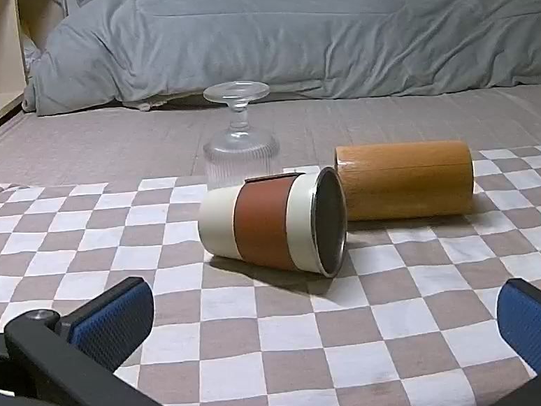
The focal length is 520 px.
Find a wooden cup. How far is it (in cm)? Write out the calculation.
Location: (404, 180)
Edge pixels: (403, 142), (407, 220)
Span in pixels = sqrt((407 - 403)^2 + (220 - 142)^2) = 78 px
Actual span ≈ 7.0 cm
Depth = focal length * actual span / span in pixels = 520 * 7.0 / 78 = 46.7 cm
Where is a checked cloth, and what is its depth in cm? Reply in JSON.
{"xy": [47, 252], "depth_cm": 42.1}
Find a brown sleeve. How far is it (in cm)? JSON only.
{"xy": [275, 224], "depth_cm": 37.6}
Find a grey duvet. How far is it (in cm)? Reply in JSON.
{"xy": [369, 15], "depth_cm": 117.2}
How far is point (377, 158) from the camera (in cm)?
45.5
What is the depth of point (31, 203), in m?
0.509
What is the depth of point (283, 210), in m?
0.375
